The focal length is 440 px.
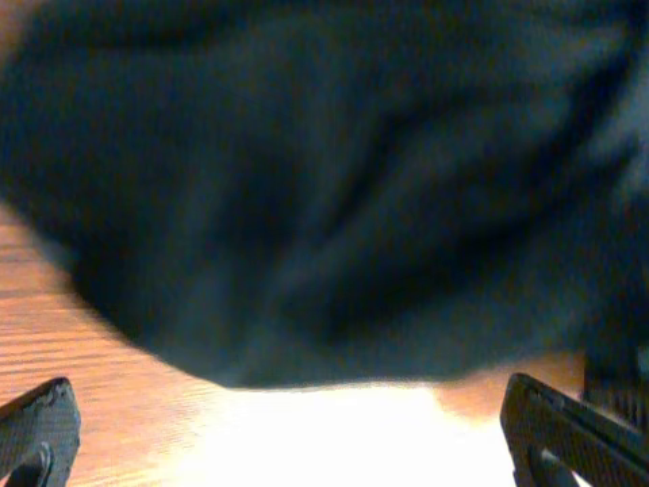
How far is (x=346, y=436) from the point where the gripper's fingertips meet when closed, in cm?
10.3

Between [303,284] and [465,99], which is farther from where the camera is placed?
[465,99]

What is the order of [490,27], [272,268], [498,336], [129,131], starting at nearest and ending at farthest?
[129,131] → [272,268] → [490,27] → [498,336]

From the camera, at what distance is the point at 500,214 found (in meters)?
0.208

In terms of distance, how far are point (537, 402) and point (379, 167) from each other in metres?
0.110

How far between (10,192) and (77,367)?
5.5 cm

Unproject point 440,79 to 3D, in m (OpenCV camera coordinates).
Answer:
(0.046, -0.066, 0.181)

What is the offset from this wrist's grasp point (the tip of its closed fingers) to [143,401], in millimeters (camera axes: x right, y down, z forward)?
(-52, 18, 45)

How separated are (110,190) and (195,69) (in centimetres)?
4.7

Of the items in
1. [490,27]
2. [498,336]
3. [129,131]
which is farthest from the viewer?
[498,336]

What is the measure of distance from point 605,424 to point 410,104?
0.441 ft

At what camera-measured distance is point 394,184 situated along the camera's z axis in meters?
0.179

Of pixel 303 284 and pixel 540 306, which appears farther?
pixel 540 306

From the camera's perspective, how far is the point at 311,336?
0.549 feet

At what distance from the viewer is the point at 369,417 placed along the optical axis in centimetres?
19.0

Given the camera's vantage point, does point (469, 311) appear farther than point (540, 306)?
No

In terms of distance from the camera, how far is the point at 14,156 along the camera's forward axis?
0.383 feet

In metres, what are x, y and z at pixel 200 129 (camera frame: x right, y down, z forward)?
(-0.040, -0.037, 0.140)

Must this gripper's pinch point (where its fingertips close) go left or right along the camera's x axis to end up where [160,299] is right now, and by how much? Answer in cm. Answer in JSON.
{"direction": "left", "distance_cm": 4.5}

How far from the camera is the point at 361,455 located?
0.620ft

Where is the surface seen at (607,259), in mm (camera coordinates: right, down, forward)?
(150, 8, 242)

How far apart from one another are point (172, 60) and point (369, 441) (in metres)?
0.168

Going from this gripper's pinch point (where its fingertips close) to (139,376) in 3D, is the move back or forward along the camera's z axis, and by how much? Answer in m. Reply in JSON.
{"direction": "forward", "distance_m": 0.044}

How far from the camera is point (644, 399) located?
0.249 metres

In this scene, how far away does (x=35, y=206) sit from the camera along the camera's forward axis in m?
0.120

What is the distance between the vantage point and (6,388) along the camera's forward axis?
11.9 centimetres

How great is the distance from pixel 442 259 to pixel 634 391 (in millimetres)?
155
